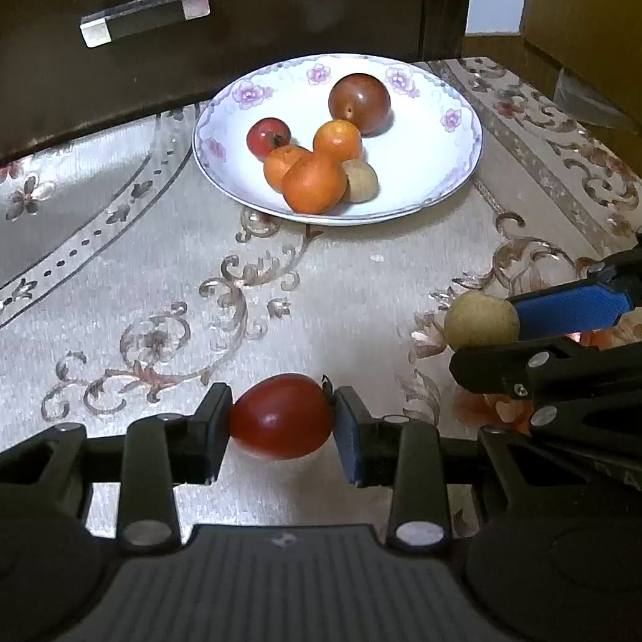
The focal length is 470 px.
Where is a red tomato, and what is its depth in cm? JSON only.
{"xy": [283, 419], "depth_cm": 13.5}
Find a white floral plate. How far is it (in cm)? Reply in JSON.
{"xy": [428, 149], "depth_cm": 28.1}
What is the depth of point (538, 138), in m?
0.30
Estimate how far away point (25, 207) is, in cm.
29.7
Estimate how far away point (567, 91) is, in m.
0.70
